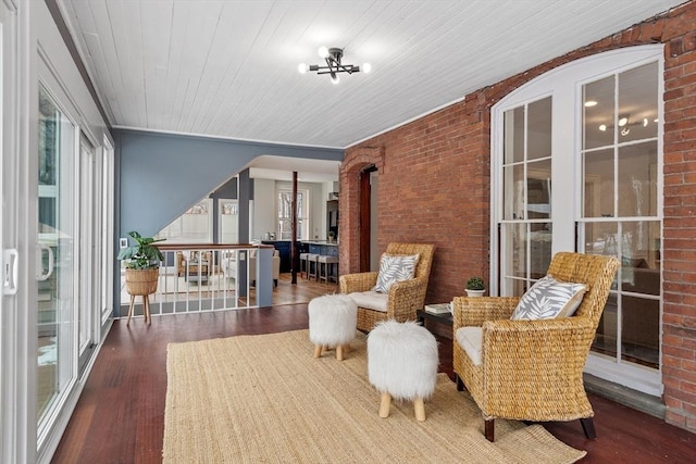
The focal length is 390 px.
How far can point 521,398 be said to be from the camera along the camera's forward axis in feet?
6.75

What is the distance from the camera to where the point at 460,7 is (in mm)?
2336

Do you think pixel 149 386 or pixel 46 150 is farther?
pixel 149 386

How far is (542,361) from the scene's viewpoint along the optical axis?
6.71 ft

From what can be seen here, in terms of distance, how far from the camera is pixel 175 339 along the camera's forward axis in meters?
4.03

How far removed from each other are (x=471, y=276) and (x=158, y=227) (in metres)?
4.05

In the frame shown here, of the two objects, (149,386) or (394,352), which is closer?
(394,352)

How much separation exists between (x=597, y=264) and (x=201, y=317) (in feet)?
14.5

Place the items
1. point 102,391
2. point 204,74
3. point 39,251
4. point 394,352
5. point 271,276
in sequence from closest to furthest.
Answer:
point 39,251 < point 394,352 < point 102,391 < point 204,74 < point 271,276

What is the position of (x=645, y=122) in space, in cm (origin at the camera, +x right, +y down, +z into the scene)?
(198, -73, 262)

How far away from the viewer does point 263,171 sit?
884cm

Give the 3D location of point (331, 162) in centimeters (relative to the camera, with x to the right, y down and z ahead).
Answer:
(-28, -117, 662)

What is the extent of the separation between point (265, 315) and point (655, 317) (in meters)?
4.08

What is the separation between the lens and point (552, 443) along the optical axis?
2.04m

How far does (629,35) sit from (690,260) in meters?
1.50

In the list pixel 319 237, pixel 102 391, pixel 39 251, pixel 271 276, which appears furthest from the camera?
pixel 319 237

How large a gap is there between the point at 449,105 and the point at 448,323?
233cm

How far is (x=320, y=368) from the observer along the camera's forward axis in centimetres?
316

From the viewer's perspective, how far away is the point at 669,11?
2.37 m

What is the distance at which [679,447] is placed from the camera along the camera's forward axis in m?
2.07

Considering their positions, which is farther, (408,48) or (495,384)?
(408,48)

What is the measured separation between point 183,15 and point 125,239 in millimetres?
3535

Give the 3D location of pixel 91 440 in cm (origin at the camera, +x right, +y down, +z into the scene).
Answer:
(-138, 112, 212)
